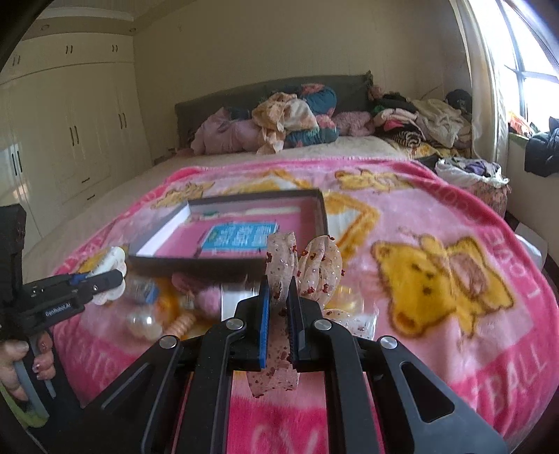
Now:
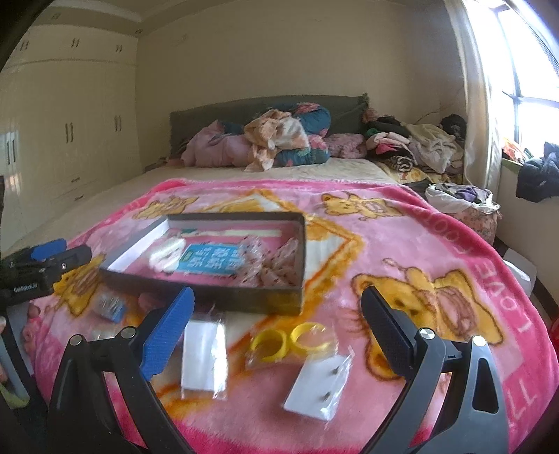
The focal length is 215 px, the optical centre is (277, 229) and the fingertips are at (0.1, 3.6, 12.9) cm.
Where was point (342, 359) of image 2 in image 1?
[368, 316]
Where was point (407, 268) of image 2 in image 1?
[421, 236]
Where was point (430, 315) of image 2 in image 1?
[445, 278]
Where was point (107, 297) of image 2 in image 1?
[139, 281]
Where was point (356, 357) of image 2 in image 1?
[381, 315]
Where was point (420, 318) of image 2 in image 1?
[436, 280]
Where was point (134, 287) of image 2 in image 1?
[165, 269]
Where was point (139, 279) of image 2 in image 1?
[169, 261]
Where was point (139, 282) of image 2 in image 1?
[169, 263]
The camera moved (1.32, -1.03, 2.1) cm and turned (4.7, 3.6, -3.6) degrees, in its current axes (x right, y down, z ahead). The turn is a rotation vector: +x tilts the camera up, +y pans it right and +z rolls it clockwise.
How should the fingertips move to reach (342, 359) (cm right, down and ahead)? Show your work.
In image 1: (368, 316)
Lens distortion: too large to triangulate
Depth ≈ 15.0 cm
Right of the camera ≈ 5.4 cm
Down from the camera ≈ 10.9 cm
From the fingertips = (right, down, depth) - fingertips = (5.4, 10.9, 15.0) - (0.1, 3.6, 12.9) = (5.3, 7.3, 2.1) cm
Would the fingertips close on that exact spot? no
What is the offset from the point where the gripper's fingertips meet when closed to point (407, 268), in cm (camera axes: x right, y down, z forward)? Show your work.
In image 1: (421, 236)
Lens distortion: too large to triangulate
Depth ≈ 27.4 cm
Right of the camera ≈ 19.3 cm
Down from the camera ≈ 5.9 cm
From the fingertips = (right, down, depth) - fingertips = (19.3, 5.9, 27.4) - (0.1, 3.6, 12.9) = (19.2, 2.3, 14.5) cm
Would the fingertips close on that exact spot? no
